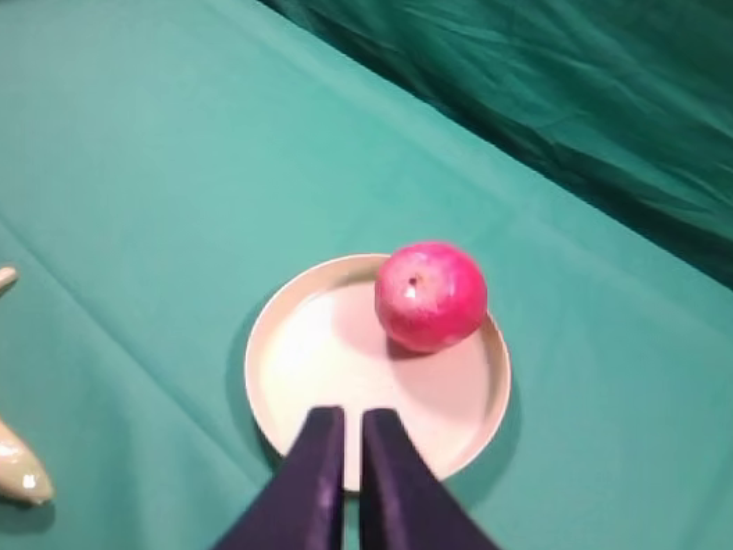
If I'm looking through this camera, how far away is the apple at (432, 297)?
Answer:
roughly 424 millimetres
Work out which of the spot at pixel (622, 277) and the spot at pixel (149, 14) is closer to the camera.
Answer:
the spot at pixel (622, 277)
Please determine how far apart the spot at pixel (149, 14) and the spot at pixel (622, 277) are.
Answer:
roughly 517 millimetres
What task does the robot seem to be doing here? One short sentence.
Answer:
It seems to be putting fruit on a plate or picking it off.
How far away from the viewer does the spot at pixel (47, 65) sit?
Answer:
roughly 636 millimetres
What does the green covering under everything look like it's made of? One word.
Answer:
Fabric
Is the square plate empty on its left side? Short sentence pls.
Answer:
The left side is empty, but the plate is round, not square.
